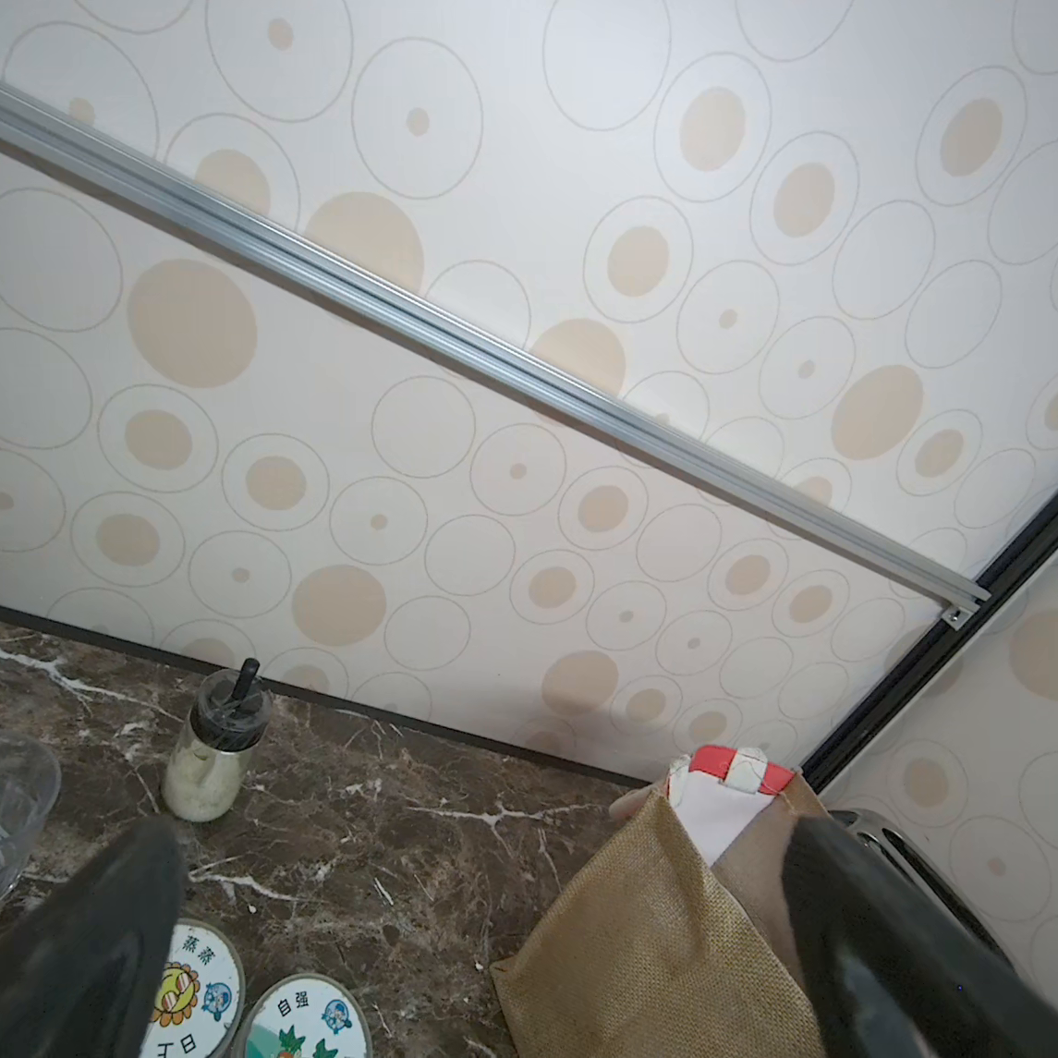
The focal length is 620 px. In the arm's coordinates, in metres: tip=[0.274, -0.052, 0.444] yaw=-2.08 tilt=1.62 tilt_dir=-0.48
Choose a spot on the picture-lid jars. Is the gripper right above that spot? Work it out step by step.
Picture-lid jars: at (197, 995)
Spot straight below the gripper: below the picture
Error right in the picture ~ -0.005 m
Error up in the picture ~ 0.159 m
Picture right, in the arm's axes = (cos(yaw), sin(yaw)) = (cos(-2.08), sin(-2.08)) = (-0.487, -0.873)
Picture up, in the arm's axes = (-sin(yaw), cos(yaw)) = (0.873, -0.487)
Move = error right * picture right + error up * picture up = -0.005 * (-0.487, -0.873) + 0.159 * (0.873, -0.487) = (0.141, -0.073) m
Goal = tip + move = (0.274, -0.052) + (0.141, -0.073) = (0.415, -0.125) m
Length of the move = sqrt(0.141**2 + (-0.073)**2) = 0.159 m
Lined up (within 0.02 m)? 0.159 >= 0.02, so no
